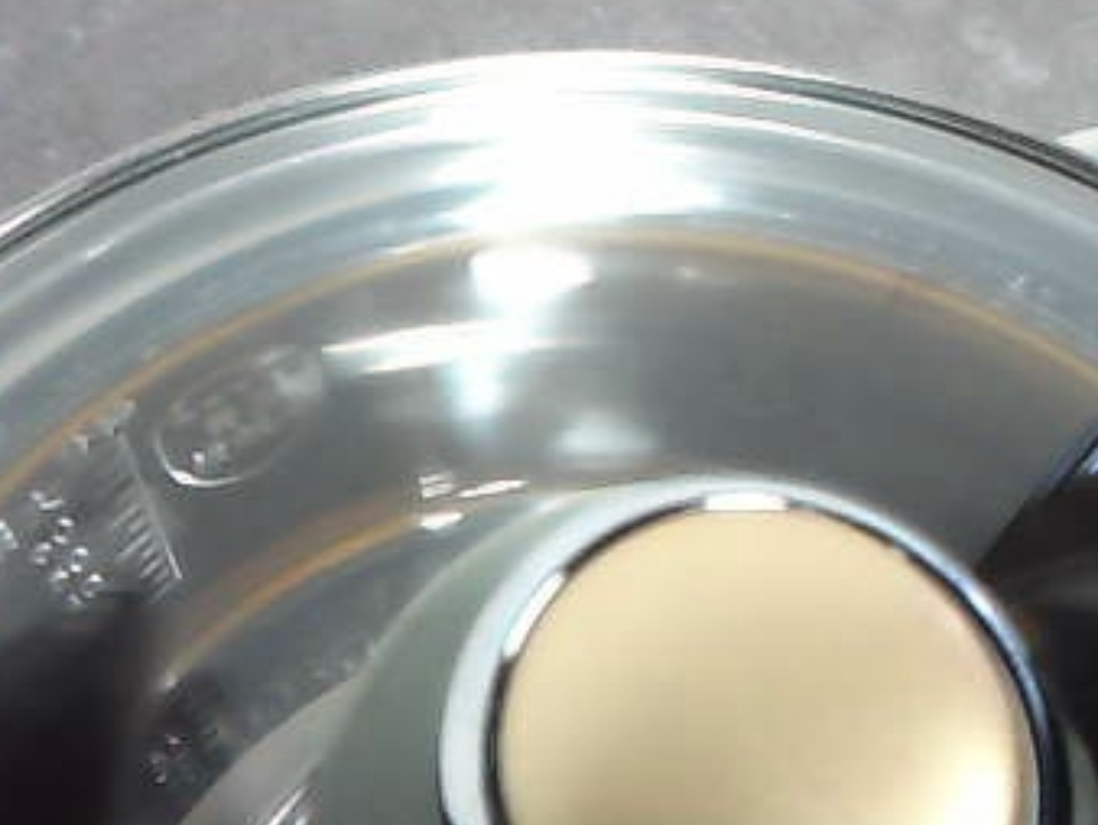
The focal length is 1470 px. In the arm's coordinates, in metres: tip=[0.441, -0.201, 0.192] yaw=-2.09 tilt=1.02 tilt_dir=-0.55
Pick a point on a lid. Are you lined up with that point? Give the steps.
Lid: pixel (316, 336)
Going straight down, the gripper lands at: (605, 619)
Gap right in the image ≈ -0.039 m
Gap up in the image ≈ 0.065 m
Image right, in the arm's axes = (cos(yaw), sin(yaw)) = (cos(-2.09), sin(-2.09)) = (-0.496, -0.868)
Image up, in the arm's axes = (-sin(yaw), cos(yaw)) = (0.868, -0.496)
Move = gap right · image right + gap up · image up = -0.039 · (-0.496, -0.868) + 0.065 · (0.868, -0.496) = (0.076, 0.002) m
Goal = tip + move = (0.441, -0.201) + (0.076, 0.002) = (0.517, -0.199) m
Distance to move = √(0.076² + 0.002²) = 0.076 m
Lined up (within 0.02 m)? 0.076 ≥ 0.02, so no
